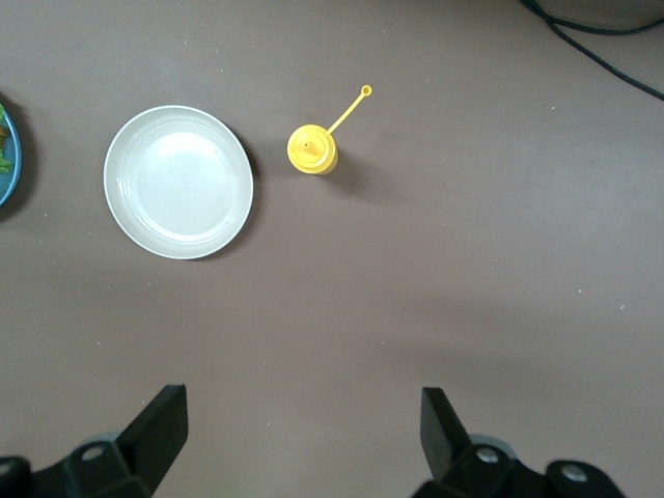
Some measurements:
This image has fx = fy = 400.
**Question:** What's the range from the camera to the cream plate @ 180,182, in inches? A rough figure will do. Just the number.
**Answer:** 21

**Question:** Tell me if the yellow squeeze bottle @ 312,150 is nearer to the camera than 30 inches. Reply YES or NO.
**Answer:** YES

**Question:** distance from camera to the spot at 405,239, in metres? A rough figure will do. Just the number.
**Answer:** 0.55

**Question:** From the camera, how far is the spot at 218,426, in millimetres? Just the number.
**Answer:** 604

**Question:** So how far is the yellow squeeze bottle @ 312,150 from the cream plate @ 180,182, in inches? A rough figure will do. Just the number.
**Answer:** 10

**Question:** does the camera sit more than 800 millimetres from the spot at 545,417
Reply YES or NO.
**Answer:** NO

